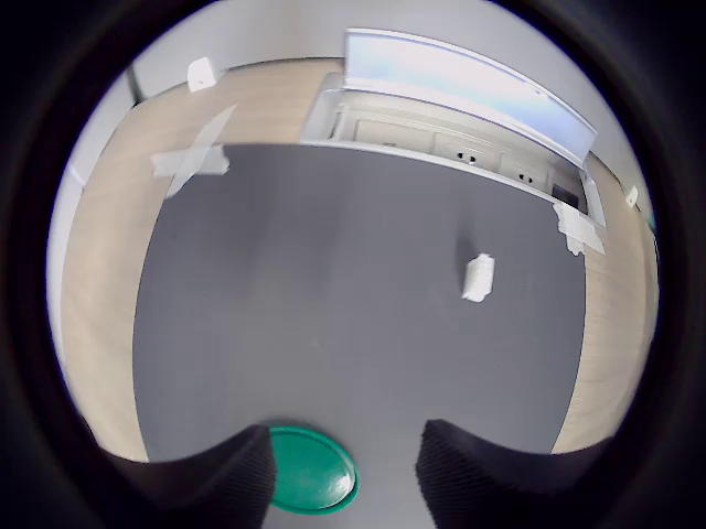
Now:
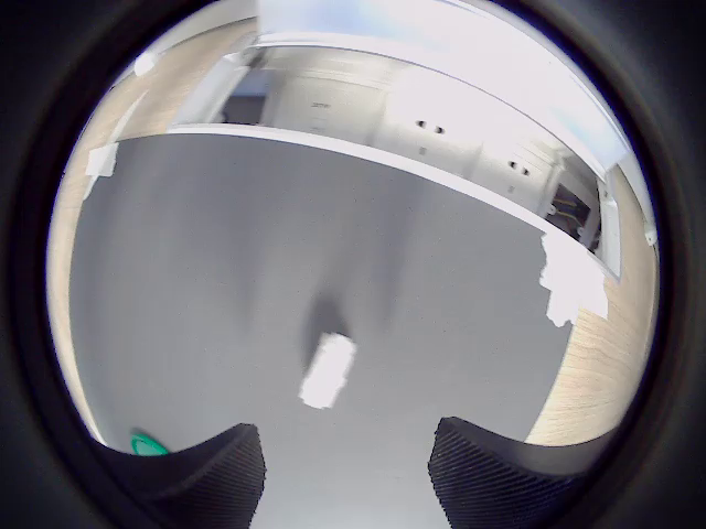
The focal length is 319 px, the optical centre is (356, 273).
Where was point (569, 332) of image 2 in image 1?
[583, 260]
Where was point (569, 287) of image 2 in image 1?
[575, 232]
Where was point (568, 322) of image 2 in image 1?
[580, 253]
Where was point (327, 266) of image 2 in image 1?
[460, 225]
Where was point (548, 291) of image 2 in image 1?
[564, 234]
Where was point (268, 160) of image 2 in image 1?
[408, 168]
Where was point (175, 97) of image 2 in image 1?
[290, 116]
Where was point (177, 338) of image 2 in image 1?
[356, 288]
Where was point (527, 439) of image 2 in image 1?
[583, 335]
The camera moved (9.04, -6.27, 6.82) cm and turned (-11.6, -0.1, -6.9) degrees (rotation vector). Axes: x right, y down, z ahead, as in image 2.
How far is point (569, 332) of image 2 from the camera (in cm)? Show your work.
Same point in image 1: (583, 260)
Lens distortion: too large to triangulate
Depth ≈ 13.0 cm
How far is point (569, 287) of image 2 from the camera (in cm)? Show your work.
Same point in image 1: (575, 232)
Lens distortion: too large to triangulate
Depth ≈ 13.1 cm
